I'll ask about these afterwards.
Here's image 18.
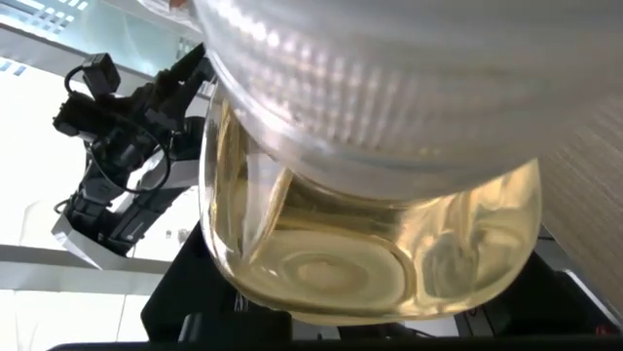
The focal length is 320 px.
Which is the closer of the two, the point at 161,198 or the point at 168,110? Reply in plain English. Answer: Of the two, the point at 161,198 and the point at 168,110, the one nearest the camera is the point at 168,110.
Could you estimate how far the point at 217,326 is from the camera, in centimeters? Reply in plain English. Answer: The point at 217,326 appears at a camera distance of 6.5 centimeters.
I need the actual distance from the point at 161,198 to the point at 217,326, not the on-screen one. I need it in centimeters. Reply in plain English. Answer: The actual distance between the point at 161,198 and the point at 217,326 is close to 38.1 centimeters.
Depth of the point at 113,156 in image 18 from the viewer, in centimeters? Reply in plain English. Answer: The image puts the point at 113,156 in image 18 at a depth of 35.8 centimeters.
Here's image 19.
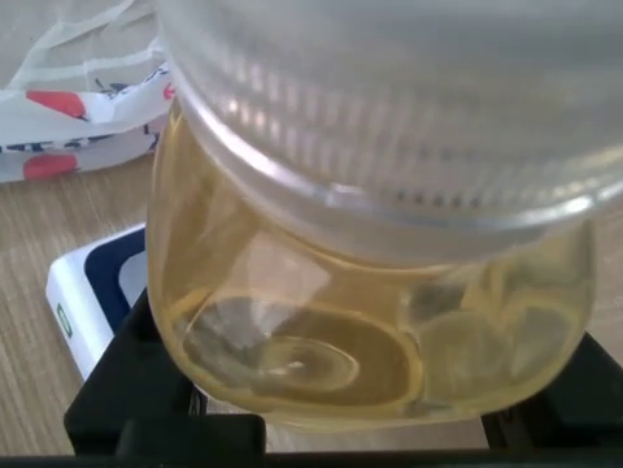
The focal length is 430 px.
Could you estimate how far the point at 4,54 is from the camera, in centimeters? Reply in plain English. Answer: The camera is separated from the point at 4,54 by 25.3 centimeters.
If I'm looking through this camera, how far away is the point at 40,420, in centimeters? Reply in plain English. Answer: The camera is separated from the point at 40,420 by 19.1 centimeters.
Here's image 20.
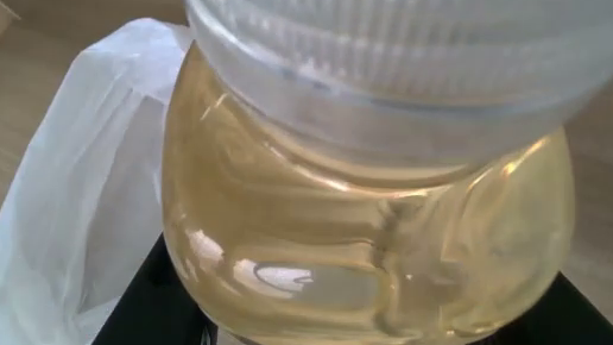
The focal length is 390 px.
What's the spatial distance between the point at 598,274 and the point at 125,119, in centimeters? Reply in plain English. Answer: The point at 598,274 and the point at 125,119 sit about 49.9 centimeters from each other.
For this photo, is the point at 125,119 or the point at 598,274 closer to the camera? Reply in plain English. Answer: Looking at the point at 125,119 and the point at 598,274, the camera sits closer to the point at 598,274.
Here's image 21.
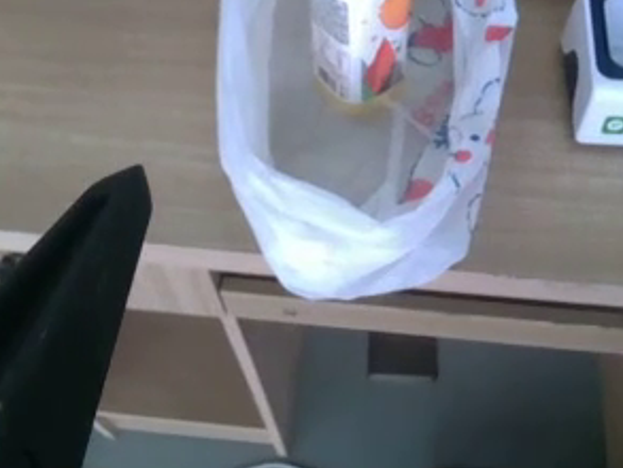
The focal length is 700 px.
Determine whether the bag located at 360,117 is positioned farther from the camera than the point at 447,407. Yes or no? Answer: no
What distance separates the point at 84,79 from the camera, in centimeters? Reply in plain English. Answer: The distance between the lens and the point at 84,79 is 53.1 centimeters.
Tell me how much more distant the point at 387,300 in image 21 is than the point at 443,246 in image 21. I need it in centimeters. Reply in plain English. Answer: Subtracting the depth of the point at 443,246 in image 21 from that of the point at 387,300 in image 21 gives 11.1 centimeters.
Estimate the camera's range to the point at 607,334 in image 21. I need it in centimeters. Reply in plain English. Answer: The z-distance from the camera to the point at 607,334 in image 21 is 51.4 centimeters.
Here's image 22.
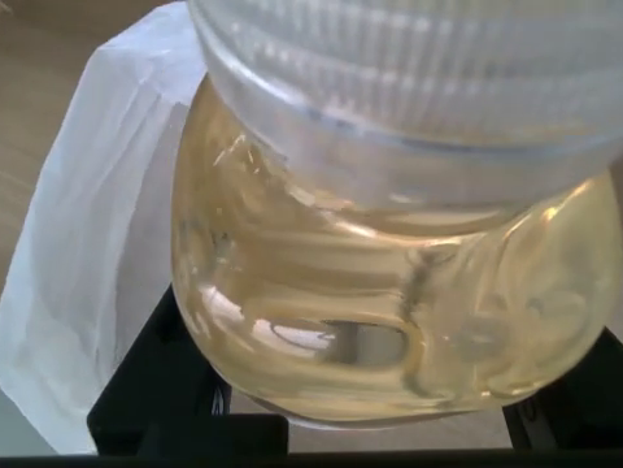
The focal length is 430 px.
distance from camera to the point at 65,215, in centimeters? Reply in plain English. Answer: The camera is separated from the point at 65,215 by 35.9 centimeters.
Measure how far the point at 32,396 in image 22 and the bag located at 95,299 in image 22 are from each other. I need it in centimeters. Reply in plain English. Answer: As the crow flies, the point at 32,396 in image 22 to the bag located at 95,299 in image 22 is 9.6 centimeters.
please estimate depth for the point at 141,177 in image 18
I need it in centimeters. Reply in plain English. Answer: The camera depth at the point at 141,177 in image 18 is 38.5 centimeters.
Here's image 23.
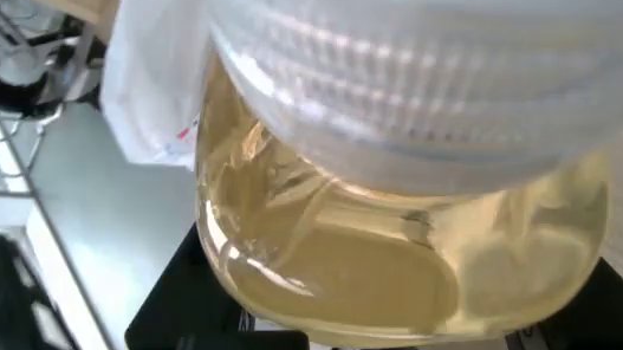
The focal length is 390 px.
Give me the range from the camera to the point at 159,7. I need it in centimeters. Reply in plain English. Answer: As far as I can tell, the point at 159,7 is 41.6 centimeters from the camera.
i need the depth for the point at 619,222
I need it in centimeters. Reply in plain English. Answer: Looking through the camera, the point at 619,222 is about 20.8 centimeters away.
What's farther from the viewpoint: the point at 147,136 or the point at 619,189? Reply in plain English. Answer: Measured from the camera, the farther of the point at 147,136 and the point at 619,189 is the point at 147,136.
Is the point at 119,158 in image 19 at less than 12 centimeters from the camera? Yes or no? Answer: no
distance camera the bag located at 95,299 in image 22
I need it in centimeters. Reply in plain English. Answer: Relative to the camera, the bag located at 95,299 in image 22 sits at a depth of 39.7 centimeters.
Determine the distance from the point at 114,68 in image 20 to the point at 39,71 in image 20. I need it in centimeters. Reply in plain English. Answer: The vector from the point at 114,68 in image 20 to the point at 39,71 in image 20 has a length of 25.2 centimeters.
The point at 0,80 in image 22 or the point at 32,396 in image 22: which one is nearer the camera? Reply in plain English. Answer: Between the point at 0,80 in image 22 and the point at 32,396 in image 22, the lens is nearest to the point at 32,396 in image 22.
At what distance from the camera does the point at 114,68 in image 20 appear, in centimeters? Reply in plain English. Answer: The point at 114,68 in image 20 sits 40.4 centimeters from the camera.
